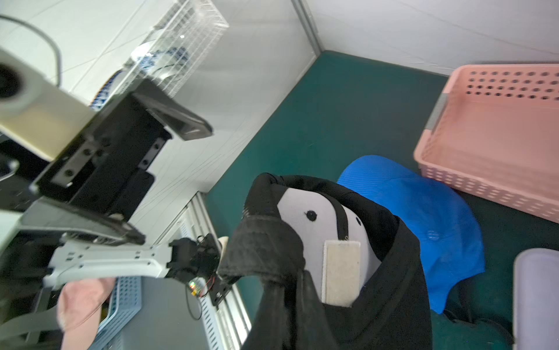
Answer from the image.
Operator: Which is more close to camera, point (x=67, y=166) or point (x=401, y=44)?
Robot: point (x=67, y=166)
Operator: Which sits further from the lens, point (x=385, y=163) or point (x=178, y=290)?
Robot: point (x=178, y=290)
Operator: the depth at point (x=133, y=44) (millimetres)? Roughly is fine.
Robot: 489 millimeters
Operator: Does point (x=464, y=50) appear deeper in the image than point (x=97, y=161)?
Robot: yes
